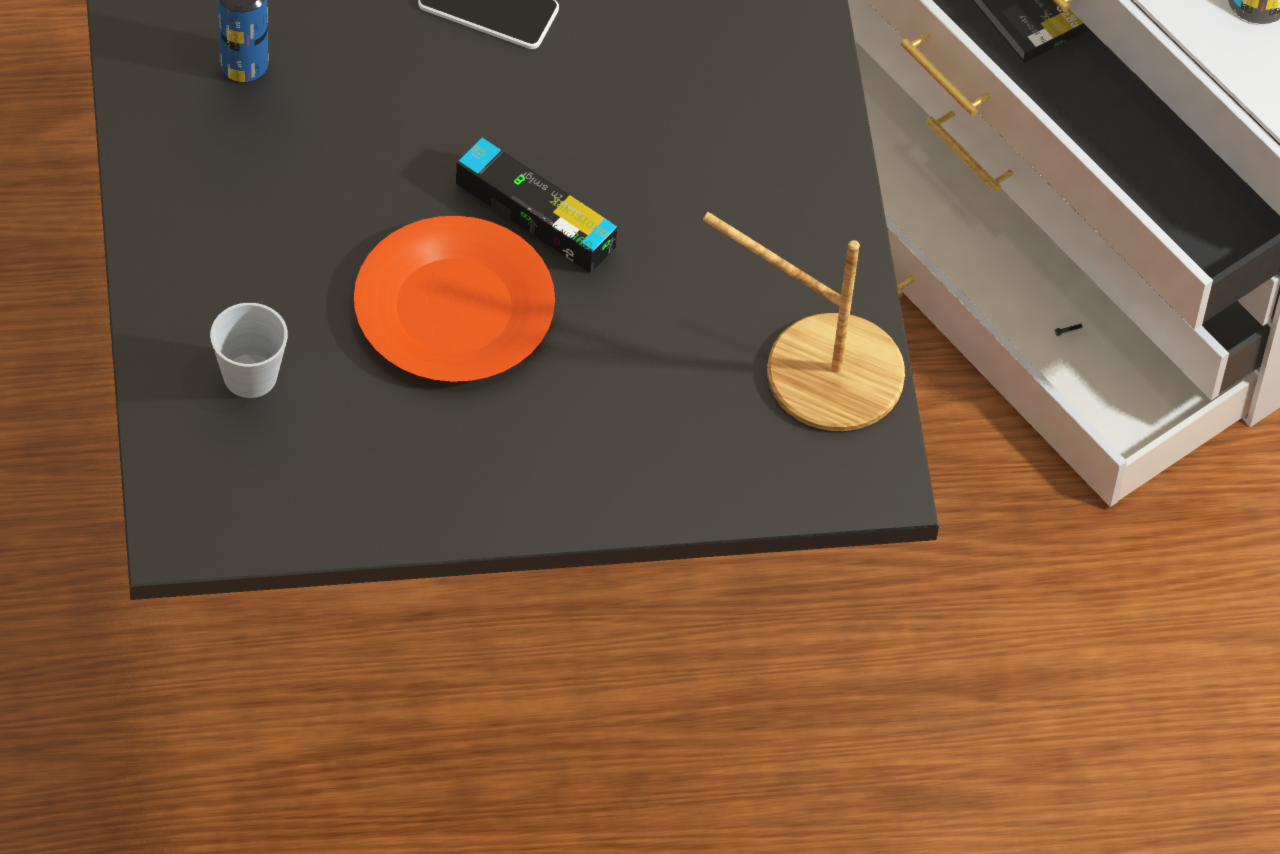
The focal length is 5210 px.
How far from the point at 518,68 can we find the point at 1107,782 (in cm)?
115.3

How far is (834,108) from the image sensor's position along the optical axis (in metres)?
5.72

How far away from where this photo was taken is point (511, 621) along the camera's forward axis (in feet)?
20.52

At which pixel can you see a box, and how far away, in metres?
[536,205], 5.582 metres

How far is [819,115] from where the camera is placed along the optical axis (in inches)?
225.03

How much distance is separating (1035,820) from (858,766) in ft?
0.72

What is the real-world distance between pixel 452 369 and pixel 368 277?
146 mm

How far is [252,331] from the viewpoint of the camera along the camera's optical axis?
5479 mm

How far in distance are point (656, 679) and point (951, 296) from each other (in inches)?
24.57

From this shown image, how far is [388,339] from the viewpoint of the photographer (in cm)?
551.2

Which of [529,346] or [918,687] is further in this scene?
[918,687]

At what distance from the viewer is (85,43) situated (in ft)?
21.98

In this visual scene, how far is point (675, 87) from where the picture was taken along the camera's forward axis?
5727mm

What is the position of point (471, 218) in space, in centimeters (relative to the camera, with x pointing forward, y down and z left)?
(559.5, -22.4, 18.1)

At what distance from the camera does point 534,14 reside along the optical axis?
226.90 inches

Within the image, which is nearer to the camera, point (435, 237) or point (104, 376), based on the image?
point (435, 237)

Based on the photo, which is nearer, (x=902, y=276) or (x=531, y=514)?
(x=531, y=514)

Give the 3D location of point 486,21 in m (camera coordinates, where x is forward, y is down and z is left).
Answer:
(5.755, -0.448, 0.169)
